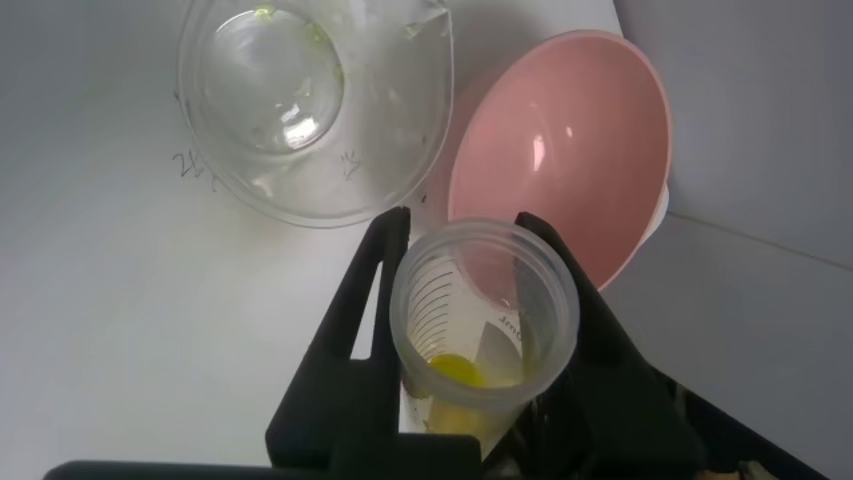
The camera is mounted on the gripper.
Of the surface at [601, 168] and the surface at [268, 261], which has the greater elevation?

surface at [601, 168]

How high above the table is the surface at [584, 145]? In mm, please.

33

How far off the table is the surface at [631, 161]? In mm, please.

55

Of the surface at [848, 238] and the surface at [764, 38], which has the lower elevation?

surface at [764, 38]

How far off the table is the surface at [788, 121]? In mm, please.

96

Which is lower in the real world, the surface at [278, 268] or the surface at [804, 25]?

surface at [278, 268]

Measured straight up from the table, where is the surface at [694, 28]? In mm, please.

51

